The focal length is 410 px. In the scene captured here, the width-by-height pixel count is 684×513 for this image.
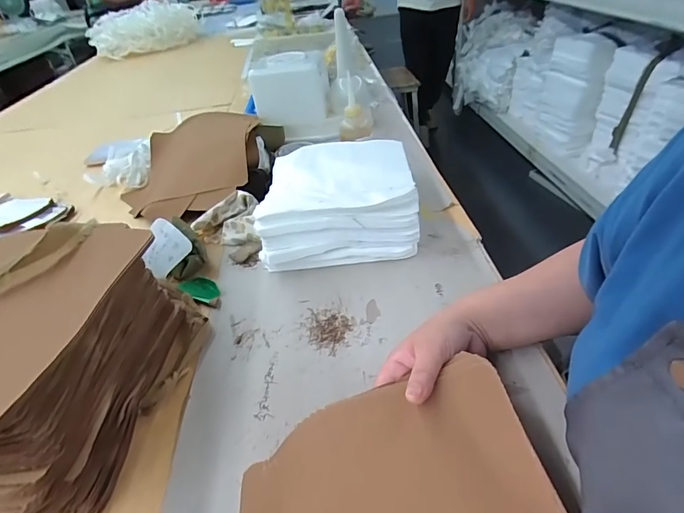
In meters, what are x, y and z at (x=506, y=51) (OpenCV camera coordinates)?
(1.014, -1.263, 2.510)

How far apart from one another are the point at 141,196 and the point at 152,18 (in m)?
1.400

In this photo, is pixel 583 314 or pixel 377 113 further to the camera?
pixel 377 113

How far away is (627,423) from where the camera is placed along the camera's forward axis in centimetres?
22.6

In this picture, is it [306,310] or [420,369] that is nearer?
[420,369]

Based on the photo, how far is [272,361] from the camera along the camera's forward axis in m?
0.453

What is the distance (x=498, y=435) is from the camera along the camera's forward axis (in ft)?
0.981

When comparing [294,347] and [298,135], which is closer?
[294,347]

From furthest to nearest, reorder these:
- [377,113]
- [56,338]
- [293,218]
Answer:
[377,113]
[293,218]
[56,338]

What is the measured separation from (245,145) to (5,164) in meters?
0.856

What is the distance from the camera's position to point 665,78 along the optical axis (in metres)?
1.435

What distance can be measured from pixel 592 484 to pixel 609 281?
124mm

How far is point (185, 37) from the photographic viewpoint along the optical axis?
185.2cm

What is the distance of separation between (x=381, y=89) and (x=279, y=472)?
1021mm

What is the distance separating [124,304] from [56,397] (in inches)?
4.91

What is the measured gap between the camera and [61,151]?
3.897ft

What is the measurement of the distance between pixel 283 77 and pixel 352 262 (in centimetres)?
48.5

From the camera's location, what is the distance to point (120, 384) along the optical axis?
40.1cm

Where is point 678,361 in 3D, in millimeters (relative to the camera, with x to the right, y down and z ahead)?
(165, 51, 200)

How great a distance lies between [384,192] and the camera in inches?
20.57

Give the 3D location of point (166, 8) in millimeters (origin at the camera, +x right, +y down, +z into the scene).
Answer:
(-768, -1085, 1787)

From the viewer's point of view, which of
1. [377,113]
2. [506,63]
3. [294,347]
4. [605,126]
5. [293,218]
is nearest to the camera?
[294,347]

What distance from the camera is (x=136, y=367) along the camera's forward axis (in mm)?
420
